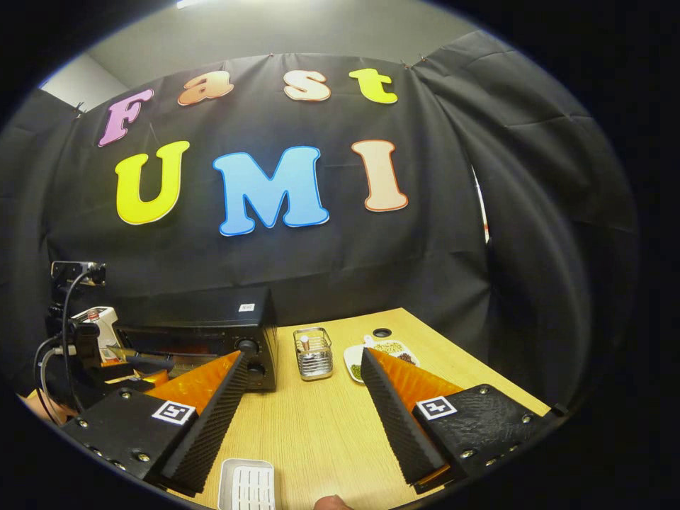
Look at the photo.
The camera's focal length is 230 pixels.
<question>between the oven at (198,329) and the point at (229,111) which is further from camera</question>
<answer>the point at (229,111)</answer>
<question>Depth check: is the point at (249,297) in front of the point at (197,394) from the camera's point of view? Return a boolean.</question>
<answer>false</answer>
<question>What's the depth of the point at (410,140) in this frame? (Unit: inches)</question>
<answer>29.8 in</answer>
